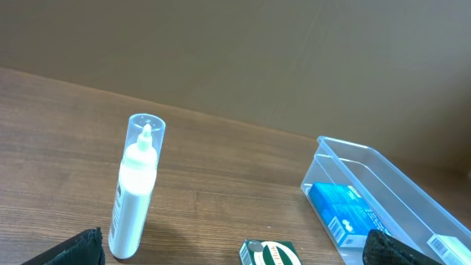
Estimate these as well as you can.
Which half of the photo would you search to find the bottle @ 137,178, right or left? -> left
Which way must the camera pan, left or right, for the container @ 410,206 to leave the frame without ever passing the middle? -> left
